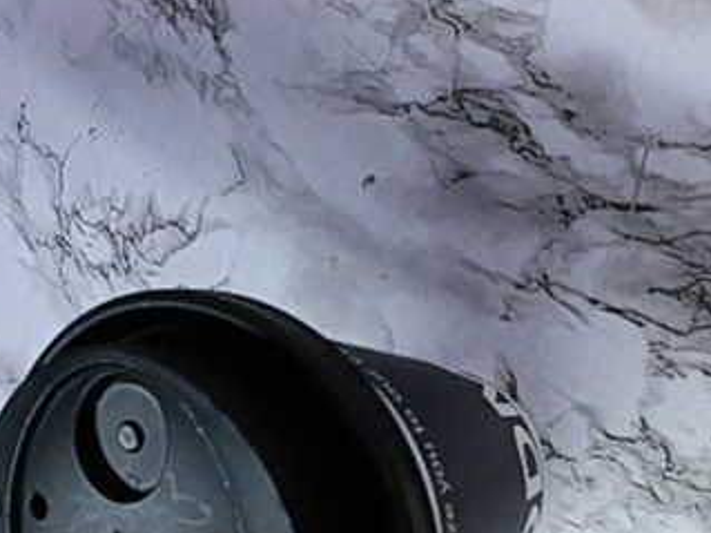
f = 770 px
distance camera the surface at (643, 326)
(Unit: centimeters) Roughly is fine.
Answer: roughly 19 cm
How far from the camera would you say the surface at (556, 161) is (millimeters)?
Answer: roughly 210 mm
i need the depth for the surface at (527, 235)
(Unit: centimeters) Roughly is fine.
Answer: roughly 21 cm
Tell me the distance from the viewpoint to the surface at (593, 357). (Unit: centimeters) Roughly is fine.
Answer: roughly 20 cm
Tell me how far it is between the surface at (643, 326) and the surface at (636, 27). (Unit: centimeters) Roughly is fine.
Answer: roughly 8 cm
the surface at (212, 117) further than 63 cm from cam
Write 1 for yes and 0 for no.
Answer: 0
